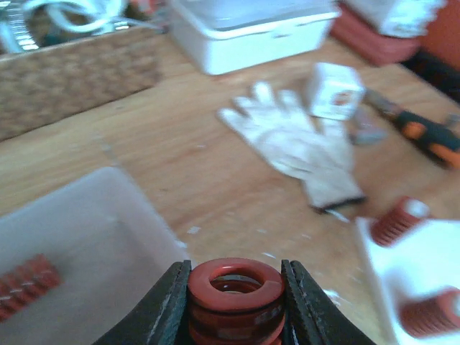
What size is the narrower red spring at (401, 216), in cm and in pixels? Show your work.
Physical size ~ 5.8 cm
Edges: (373, 239), (421, 202)
Size in the image = sqrt((421 - 373)**2 + (239 - 202)**2) = 61 px
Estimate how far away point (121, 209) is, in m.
0.268
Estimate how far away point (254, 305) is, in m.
0.072
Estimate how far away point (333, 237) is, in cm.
29.4
